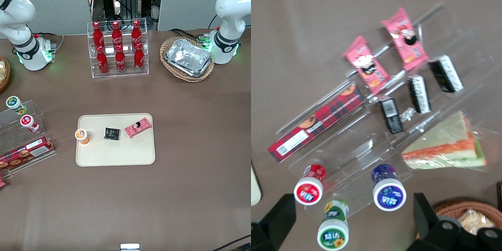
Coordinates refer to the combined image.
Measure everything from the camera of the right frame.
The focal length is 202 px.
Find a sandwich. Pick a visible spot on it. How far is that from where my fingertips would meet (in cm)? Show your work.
Where the fingertips would meet: at (356, 194), depth ≈ 15.5 cm
Sandwich: at (447, 147), depth ≈ 33.4 cm
Ahead = object depth - fingertip depth = 33.4 - 15.5 = 17.9 cm
Right of the fingertips ≈ 14.1 cm
Down from the fingertips ≈ -1.7 cm
Distance = √(ahead² + right² + down²) = √(17.9² + 14.1² + (-1.7)²) = 22.8 cm
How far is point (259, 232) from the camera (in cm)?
9.3
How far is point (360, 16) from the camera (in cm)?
48.5
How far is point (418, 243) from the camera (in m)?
0.079
